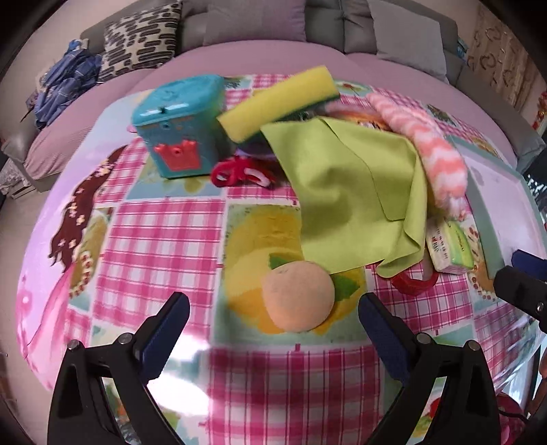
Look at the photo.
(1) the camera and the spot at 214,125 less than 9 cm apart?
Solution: no
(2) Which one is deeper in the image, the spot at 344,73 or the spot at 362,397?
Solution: the spot at 344,73
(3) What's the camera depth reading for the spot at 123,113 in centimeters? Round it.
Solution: 29 cm
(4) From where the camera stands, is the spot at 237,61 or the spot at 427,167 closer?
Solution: the spot at 427,167
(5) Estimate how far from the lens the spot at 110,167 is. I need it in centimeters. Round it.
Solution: 21 cm
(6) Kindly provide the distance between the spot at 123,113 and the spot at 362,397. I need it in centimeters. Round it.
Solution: 54 cm
